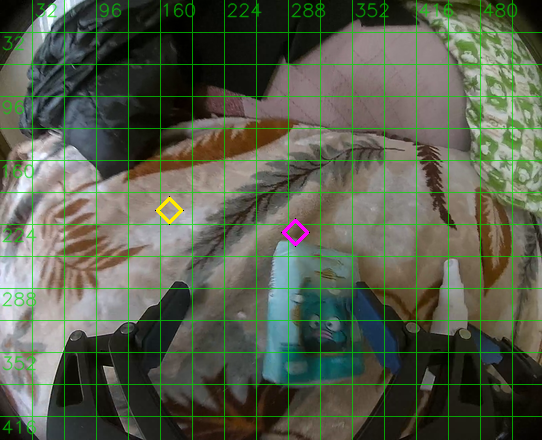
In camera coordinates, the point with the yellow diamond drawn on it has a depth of 5.8 in.
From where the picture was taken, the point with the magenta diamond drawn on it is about 5.5 in away.
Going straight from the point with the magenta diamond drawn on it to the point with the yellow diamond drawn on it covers 3.8 in.
